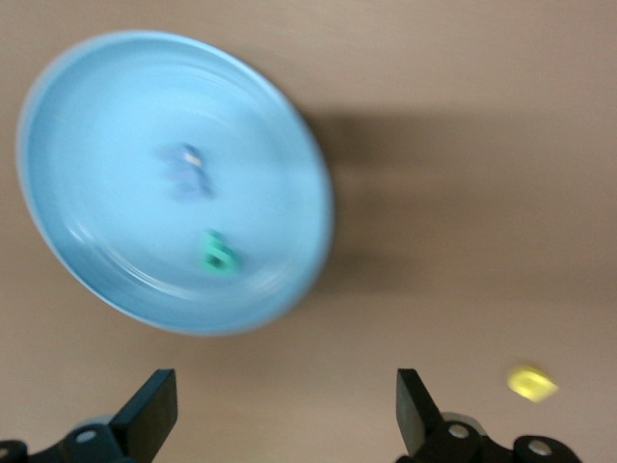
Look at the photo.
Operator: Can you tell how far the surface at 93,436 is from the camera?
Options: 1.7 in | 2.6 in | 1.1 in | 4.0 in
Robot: 4.0 in
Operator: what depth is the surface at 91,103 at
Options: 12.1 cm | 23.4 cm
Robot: 23.4 cm
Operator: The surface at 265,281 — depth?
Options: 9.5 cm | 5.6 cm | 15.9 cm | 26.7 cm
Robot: 26.7 cm
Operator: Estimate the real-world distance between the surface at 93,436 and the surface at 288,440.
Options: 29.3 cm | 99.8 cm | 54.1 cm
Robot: 29.3 cm
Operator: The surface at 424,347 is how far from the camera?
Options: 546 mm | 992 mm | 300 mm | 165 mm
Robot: 300 mm
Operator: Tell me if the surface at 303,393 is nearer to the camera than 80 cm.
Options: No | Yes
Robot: Yes
